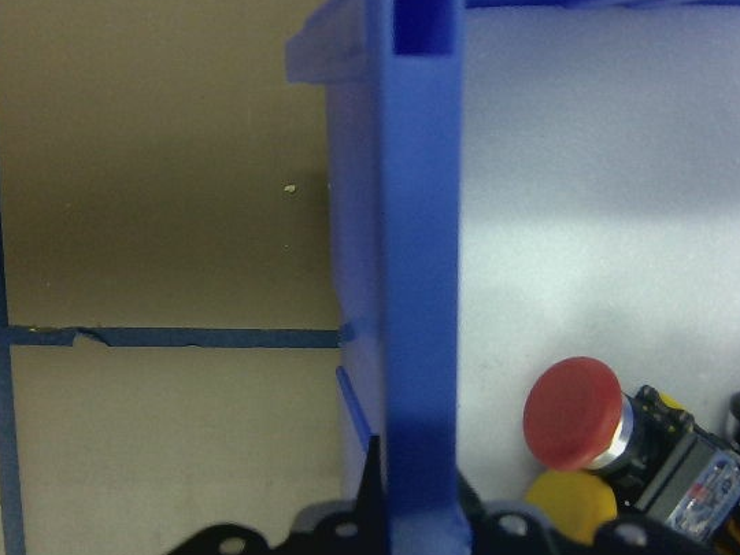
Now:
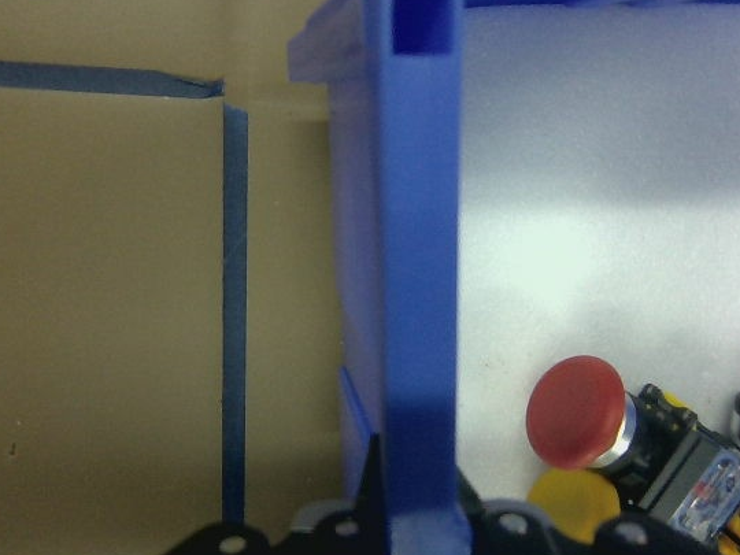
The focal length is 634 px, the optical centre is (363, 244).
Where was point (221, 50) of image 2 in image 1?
out of view
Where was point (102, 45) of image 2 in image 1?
out of view
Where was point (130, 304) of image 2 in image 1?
out of view
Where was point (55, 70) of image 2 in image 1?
out of view
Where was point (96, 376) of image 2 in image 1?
out of view
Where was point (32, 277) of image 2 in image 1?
out of view
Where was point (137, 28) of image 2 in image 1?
out of view
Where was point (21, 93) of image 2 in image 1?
out of view
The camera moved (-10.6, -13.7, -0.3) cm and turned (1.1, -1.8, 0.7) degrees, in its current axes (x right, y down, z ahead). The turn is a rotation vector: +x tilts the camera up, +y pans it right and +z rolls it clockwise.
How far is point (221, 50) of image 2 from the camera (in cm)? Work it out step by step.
In image 1: out of view, so can't triangulate
Depth ≈ 24.9 cm
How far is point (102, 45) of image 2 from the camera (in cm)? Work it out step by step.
In image 1: out of view, so can't triangulate
Depth ≈ 24.3 cm
